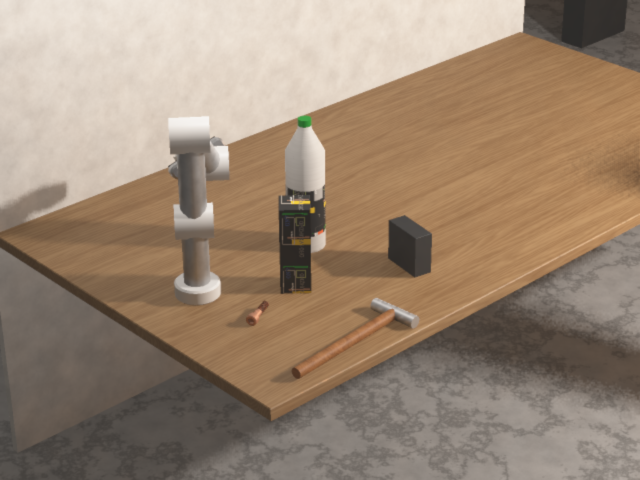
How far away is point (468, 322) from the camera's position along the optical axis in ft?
14.34

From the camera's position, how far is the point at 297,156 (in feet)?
11.03

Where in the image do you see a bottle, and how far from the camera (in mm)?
[308, 176], 3379 mm

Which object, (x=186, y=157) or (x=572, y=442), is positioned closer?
(x=186, y=157)

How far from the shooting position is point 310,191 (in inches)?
133.78

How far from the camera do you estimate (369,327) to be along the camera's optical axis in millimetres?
3151

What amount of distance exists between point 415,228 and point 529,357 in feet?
3.23

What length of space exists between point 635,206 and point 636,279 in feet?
3.14

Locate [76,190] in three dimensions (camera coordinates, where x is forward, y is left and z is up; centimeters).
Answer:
(368.2, 57.9, 11.8)

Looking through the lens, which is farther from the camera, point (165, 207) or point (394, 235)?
point (165, 207)

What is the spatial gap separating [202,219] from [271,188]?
22.76 inches

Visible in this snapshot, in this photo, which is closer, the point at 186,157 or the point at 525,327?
the point at 186,157

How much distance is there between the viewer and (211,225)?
10.493ft

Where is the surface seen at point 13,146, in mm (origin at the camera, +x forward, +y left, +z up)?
(3509, 694, 212)

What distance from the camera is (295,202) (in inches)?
127.83

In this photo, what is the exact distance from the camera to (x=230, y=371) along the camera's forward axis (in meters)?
3.06

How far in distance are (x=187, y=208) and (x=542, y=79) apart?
1.51 m

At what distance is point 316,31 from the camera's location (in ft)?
13.30
